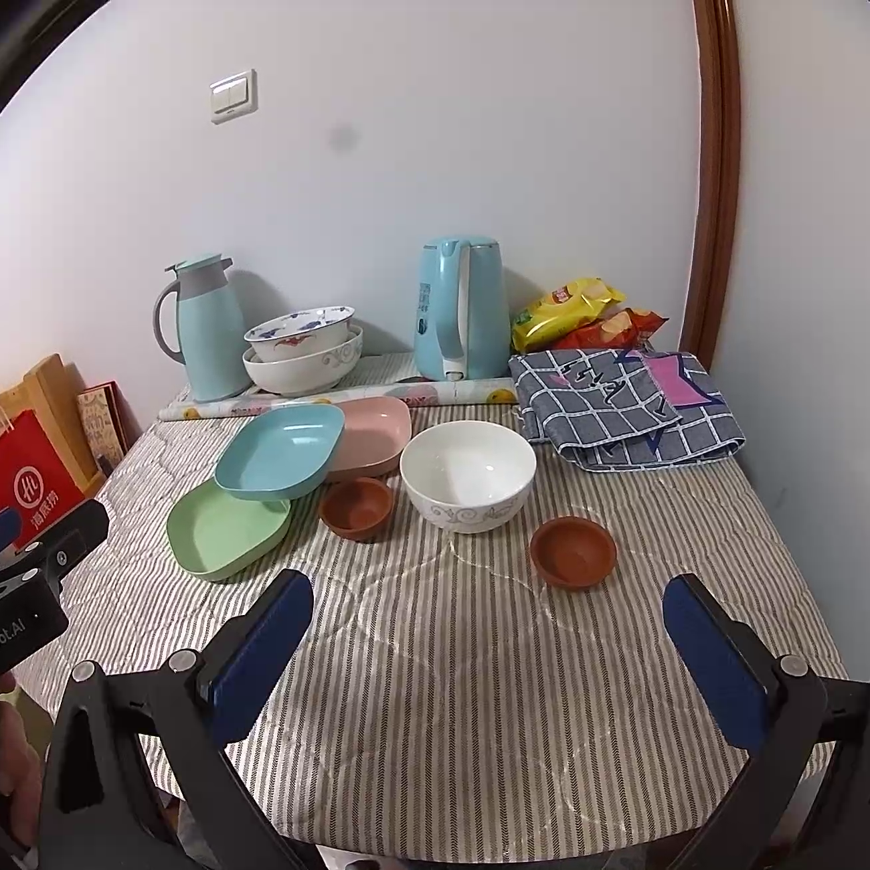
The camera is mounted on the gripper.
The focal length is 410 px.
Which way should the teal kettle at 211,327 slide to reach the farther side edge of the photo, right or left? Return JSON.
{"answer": "right"}
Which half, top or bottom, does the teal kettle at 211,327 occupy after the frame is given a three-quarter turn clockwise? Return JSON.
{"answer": "bottom"}
